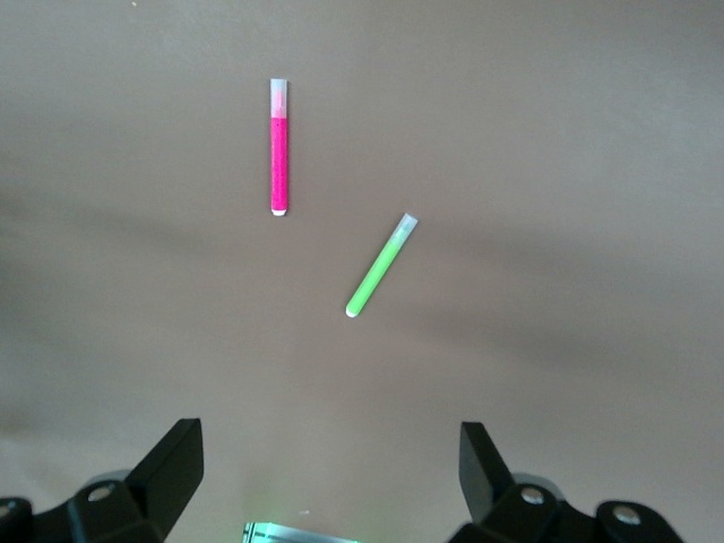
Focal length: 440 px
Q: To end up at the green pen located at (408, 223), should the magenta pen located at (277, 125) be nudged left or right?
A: Right
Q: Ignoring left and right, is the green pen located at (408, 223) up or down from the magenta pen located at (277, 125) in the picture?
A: Down
